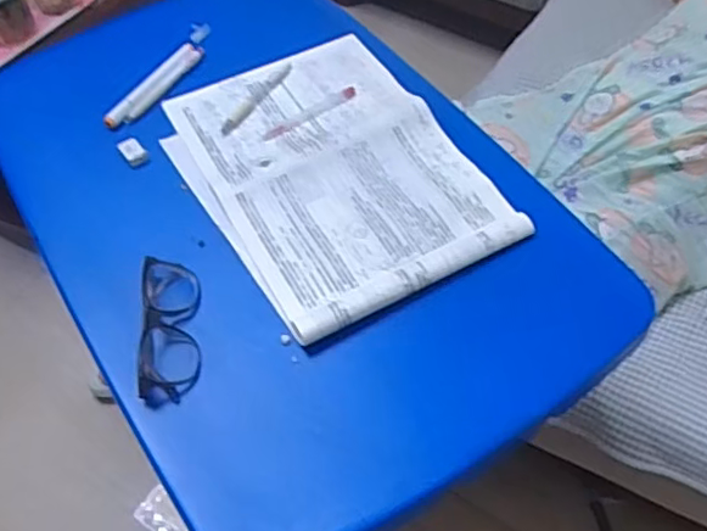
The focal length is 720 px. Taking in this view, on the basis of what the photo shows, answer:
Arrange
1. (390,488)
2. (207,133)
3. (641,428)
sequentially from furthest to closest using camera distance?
(641,428) > (207,133) > (390,488)

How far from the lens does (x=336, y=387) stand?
662mm

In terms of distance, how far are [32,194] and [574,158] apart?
743 millimetres

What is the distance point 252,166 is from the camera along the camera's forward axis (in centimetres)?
79.6

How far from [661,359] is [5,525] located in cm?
112.9

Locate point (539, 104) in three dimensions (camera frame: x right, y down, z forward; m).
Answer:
(0.303, -0.262, 1.175)

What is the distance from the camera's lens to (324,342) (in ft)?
2.237

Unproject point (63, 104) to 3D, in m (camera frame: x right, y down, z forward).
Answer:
(-0.357, -0.199, 0.892)

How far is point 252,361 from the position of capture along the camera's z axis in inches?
26.48

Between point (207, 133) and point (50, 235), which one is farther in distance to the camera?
point (207, 133)

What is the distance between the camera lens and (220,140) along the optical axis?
83.0 centimetres

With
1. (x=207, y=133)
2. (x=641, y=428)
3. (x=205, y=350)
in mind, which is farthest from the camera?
(x=641, y=428)

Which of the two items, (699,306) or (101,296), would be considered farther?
(699,306)

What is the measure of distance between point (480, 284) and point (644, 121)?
51.7cm

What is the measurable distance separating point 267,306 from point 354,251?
4.09 inches

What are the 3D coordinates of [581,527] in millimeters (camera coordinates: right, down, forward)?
(361, 417, 1148)

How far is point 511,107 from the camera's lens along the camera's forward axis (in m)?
1.201

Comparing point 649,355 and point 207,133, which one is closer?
point 207,133

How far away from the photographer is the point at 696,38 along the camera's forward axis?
113.6 centimetres

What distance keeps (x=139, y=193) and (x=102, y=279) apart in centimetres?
12.0

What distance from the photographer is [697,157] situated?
40.65 inches

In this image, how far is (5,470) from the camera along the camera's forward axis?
132.1 cm

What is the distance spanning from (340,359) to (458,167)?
0.262 metres
